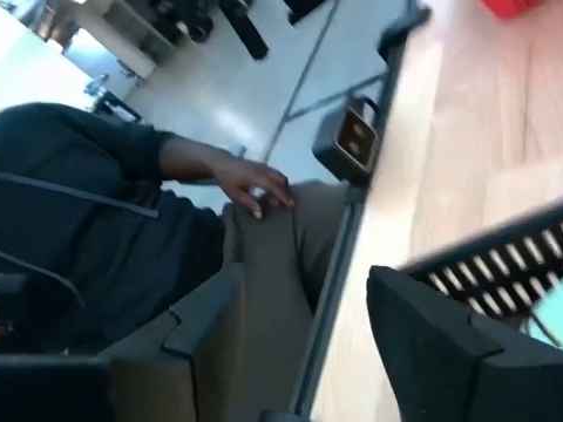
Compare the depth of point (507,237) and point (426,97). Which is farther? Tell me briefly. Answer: I think point (426,97).
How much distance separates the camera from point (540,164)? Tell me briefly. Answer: Estimated at 226mm.
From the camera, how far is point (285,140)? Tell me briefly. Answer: Close to 2047mm.
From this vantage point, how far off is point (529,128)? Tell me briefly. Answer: The camera is 245mm from point (529,128).
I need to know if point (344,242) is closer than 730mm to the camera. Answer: Yes
